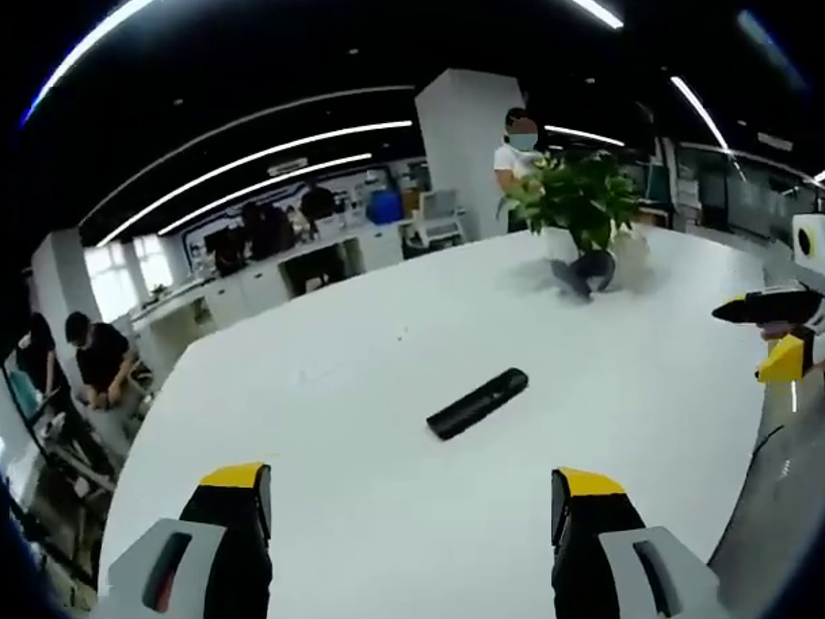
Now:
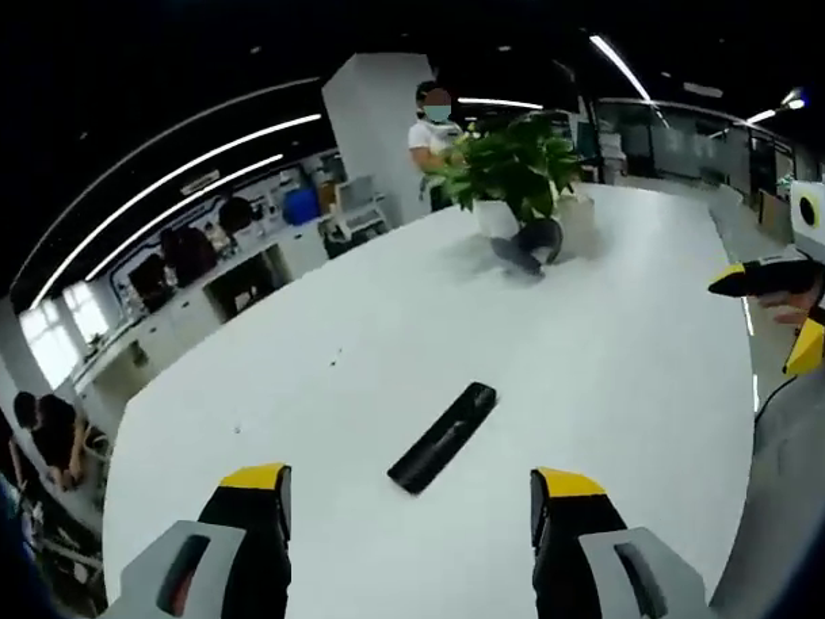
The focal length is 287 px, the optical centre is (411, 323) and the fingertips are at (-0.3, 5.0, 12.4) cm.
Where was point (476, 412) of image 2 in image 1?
[509, 390]
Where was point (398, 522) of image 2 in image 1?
[427, 460]
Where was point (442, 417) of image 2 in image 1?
[481, 387]
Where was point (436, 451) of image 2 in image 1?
[471, 411]
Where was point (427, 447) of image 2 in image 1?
[464, 407]
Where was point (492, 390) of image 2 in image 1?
[525, 377]
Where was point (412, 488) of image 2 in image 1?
[446, 435]
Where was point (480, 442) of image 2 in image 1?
[508, 412]
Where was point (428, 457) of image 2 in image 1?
[464, 414]
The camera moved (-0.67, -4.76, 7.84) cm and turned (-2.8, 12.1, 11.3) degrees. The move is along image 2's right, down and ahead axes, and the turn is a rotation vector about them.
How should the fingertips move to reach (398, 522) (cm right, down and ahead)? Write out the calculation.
Same point in image 1: (427, 460)
Lens distortion: too large to triangulate
Estimated depth ≈ 22.2 cm
Right of the camera ≈ -1.2 cm
Down from the camera ≈ 18.5 cm
From the fingertips = (right, down, depth) - fingertips = (-1.2, 18.5, 22.2) - (-0.3, 5.0, 12.4) = (-0.9, 13.5, 9.8) cm
Would closing now pinch that exact spot? no
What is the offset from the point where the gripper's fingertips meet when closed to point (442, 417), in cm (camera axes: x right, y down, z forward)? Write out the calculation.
Same point in image 1: (481, 387)
Lens distortion: small
Without the rotation = (481, 387) rotated by (2.8, -12.1, -11.3) degrees = (428, 362)
Shift in y = 362 - 417 = -55 px
Pixels from centre = 362 - 323 = 39 px
Depth = (focal length · move down - pixels from centre · move ahead) / shift = (287 · (-4.76) - 39 · 7.84) / (-55) = (-1366.12 - 305.76) / (-55) = -1671.88 / (-55) = 30.4 cm
Right of the camera ≈ 3.4 cm
Down from the camera ≈ 10.4 cm
From the fingertips = (right, down, depth) - fingertips = (3.4, 10.4, 30.4) - (-0.3, 5.0, 12.4) = (3.7, 5.4, 18.0) cm
Would closing now pinch that exact spot? no
